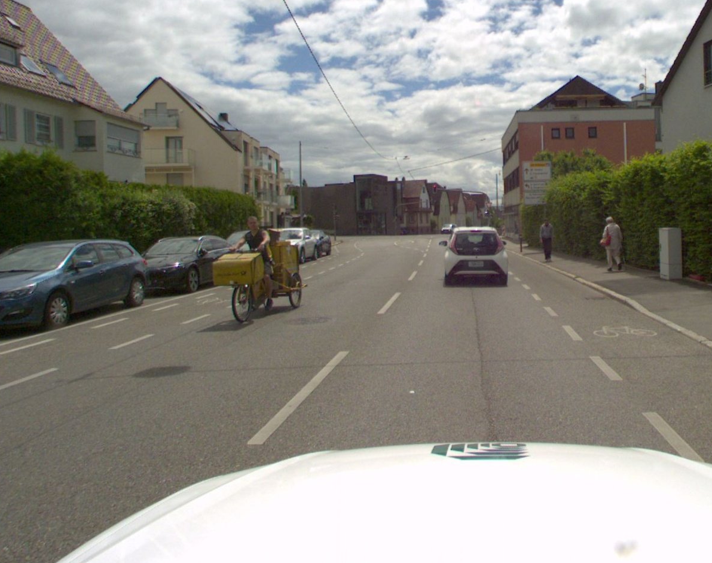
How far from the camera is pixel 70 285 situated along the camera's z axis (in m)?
11.7

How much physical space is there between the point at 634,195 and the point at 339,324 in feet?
35.4

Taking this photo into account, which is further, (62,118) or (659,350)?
(62,118)

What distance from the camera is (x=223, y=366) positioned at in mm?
7082

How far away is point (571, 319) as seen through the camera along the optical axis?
876 cm

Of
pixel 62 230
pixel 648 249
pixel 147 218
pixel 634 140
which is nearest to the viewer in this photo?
pixel 648 249

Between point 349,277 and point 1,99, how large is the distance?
61.9ft

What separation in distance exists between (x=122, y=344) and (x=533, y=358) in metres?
5.94

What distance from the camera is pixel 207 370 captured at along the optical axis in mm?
6944

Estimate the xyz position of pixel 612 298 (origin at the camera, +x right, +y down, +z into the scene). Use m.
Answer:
(5.22, 0.37, 11.05)

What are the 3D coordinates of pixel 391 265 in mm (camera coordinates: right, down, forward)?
(1534, -636, 22729)

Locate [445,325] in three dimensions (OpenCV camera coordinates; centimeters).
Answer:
(141, 66, 875)

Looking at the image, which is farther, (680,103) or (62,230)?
(680,103)

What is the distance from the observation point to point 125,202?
796 inches

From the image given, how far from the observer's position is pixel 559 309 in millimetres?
9989

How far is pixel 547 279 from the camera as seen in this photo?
15.2 m

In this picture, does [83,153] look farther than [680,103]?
Yes

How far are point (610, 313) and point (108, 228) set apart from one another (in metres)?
15.7

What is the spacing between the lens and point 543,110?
43.7 m

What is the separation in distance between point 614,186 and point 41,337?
14.9 meters

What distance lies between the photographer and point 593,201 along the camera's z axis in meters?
19.0

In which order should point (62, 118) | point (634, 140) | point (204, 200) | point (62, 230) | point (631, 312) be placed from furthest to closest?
point (634, 140), point (62, 118), point (204, 200), point (62, 230), point (631, 312)

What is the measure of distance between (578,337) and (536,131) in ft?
133
